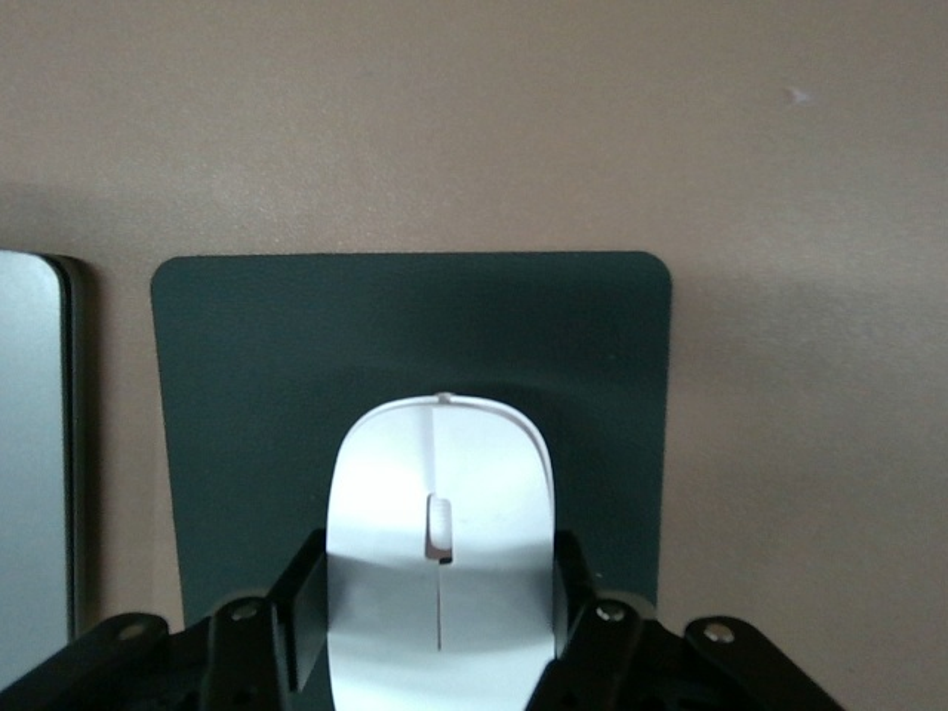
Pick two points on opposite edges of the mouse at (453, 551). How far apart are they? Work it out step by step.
Actual size ≈ 5.7 cm
Edges: (326, 551), (553, 551)
Size in the image = 553 - 326 = 227 px
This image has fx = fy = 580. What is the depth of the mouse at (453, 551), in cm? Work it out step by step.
Depth = focal length × actual size / size in the image = 580 × 5.7 / 227 = 14.6 cm
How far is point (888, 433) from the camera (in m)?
0.184
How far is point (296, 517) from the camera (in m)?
0.189
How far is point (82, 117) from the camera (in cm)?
17.1
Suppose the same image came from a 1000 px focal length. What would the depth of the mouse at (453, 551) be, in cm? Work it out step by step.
Depth = focal length × actual size / size in the image = 1000 × 5.7 / 227 = 25.1 cm
